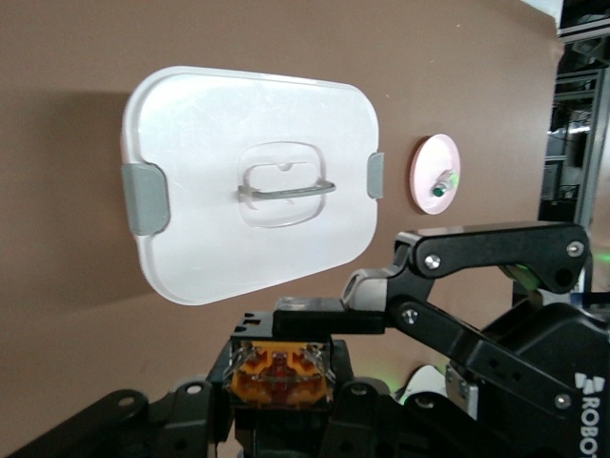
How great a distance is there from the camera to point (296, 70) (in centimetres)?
59.3

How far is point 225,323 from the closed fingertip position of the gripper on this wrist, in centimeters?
44.9

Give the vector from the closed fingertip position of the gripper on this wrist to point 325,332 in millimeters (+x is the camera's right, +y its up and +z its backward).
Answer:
(17, 24, 21)

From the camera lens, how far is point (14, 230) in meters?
0.401

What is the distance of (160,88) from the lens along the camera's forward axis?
1.076 ft

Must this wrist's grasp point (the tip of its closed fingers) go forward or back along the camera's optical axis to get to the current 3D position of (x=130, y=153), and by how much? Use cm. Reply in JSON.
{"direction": "forward", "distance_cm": 16.3}

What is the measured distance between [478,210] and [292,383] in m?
1.054

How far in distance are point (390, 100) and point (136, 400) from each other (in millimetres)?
741

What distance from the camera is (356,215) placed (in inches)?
20.45

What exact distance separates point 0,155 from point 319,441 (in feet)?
1.466

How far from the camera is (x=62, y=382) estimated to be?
455 mm

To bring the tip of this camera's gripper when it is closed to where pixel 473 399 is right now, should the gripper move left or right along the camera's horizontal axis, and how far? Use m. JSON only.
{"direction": "right", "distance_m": 0.070}

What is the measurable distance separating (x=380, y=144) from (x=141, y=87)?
0.517 meters

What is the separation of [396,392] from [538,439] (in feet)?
2.918

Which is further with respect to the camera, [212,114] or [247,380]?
[212,114]

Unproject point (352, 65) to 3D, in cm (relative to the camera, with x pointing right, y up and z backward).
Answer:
(8.0, 30.3, -66.6)

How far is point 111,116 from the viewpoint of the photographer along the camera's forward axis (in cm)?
44.2

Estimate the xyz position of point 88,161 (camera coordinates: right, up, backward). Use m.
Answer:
(-0.260, 0.084, -0.434)

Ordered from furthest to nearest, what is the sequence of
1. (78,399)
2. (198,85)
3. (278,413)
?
1. (78,399)
2. (198,85)
3. (278,413)

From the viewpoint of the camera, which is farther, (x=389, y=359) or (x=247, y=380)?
(x=389, y=359)

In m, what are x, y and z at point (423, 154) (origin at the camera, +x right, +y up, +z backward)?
(0.256, 0.175, -0.818)

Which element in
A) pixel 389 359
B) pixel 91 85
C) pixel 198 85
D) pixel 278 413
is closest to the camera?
pixel 278 413

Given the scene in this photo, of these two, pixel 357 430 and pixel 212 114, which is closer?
pixel 357 430

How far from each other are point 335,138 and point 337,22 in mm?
289

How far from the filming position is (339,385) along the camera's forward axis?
4.84 inches

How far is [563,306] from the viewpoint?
0.142 metres

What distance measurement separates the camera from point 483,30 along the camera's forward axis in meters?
0.916
